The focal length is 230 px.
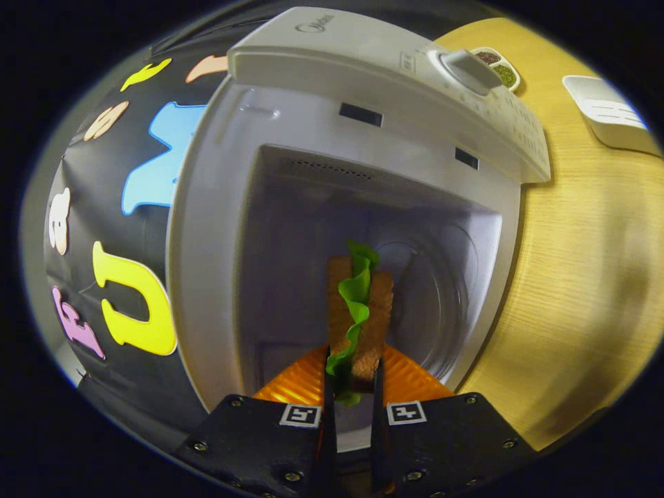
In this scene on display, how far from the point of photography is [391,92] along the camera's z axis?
72 mm

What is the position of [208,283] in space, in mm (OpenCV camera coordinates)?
(-54, 16, 85)

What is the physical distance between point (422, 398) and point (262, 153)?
5.51 inches

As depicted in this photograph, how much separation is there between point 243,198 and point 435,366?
212mm

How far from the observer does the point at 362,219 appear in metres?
0.293

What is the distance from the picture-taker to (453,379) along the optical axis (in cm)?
14.8

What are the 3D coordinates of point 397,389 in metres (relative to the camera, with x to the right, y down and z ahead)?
(0.028, 0.071, 0.077)

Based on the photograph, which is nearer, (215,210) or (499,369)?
(215,210)

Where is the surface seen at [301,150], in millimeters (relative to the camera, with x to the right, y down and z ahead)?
(-13, -47, 85)

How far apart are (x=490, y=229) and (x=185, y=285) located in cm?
19.4

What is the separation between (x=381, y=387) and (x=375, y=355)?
0.082 ft

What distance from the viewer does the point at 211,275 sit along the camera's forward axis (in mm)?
85

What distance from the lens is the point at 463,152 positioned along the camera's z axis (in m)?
0.104

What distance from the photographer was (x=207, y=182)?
76mm

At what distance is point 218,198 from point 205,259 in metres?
0.029

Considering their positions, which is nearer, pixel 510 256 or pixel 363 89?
pixel 363 89

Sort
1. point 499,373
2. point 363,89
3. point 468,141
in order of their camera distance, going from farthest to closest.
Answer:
point 499,373 → point 468,141 → point 363,89

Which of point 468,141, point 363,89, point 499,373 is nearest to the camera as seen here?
point 363,89

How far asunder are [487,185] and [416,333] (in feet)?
0.550

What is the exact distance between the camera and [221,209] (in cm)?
8.1

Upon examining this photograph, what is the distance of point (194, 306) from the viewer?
83mm

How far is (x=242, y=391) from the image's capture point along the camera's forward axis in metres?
0.100
